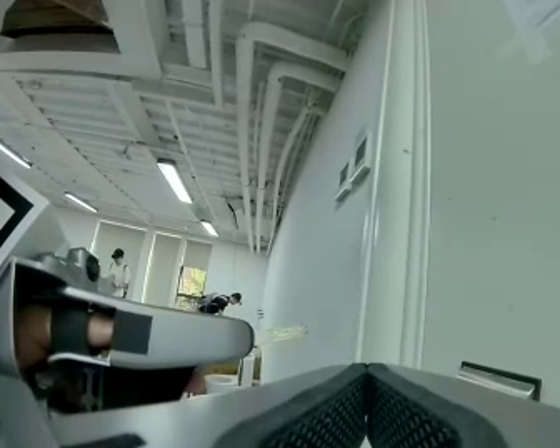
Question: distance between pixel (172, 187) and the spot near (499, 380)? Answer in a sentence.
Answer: My estimate is 10.8 feet.

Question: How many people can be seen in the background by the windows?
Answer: Two people

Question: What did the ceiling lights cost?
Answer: Can't tell from the photo

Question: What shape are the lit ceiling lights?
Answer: They are long, narrow and straight, like thin rectangles.

